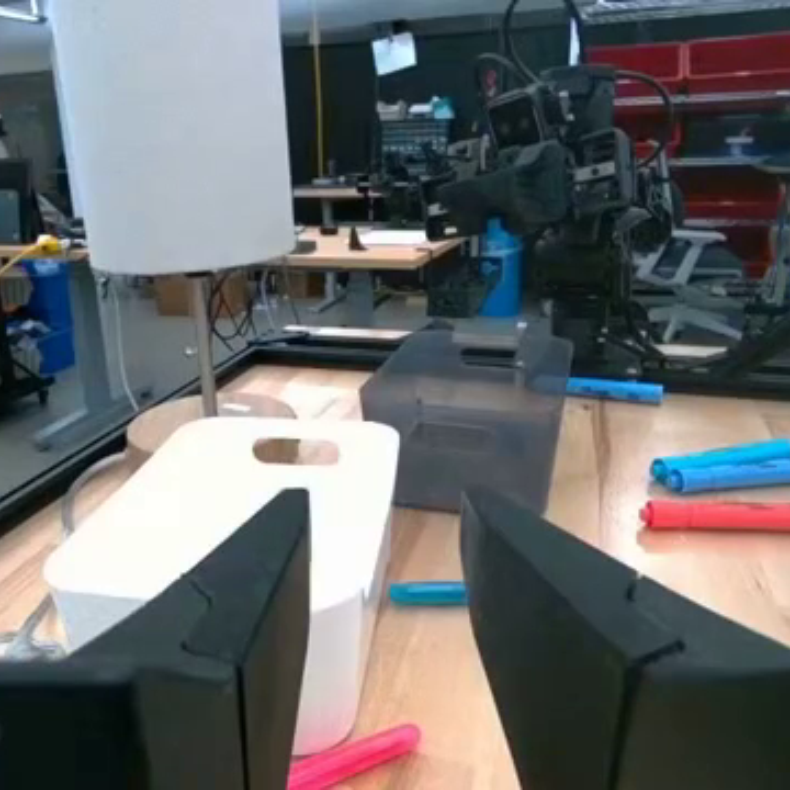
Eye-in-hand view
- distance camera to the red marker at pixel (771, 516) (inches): 17.8
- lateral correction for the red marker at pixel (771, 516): right
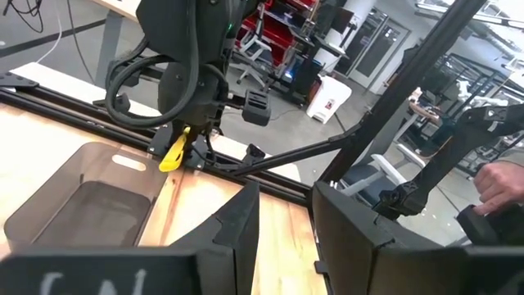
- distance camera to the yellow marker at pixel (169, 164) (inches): 11.2
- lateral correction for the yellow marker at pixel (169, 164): left
